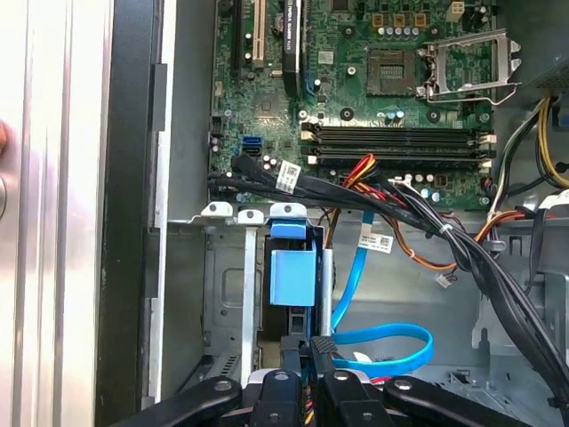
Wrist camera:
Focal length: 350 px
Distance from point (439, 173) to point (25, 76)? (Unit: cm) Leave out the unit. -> 40.4
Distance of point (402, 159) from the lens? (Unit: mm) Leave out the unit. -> 287
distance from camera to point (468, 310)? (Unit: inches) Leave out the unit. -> 12.3
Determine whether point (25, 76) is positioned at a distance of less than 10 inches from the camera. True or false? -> false
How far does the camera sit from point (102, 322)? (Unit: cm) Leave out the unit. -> 15.4
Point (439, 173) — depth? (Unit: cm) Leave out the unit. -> 30.0
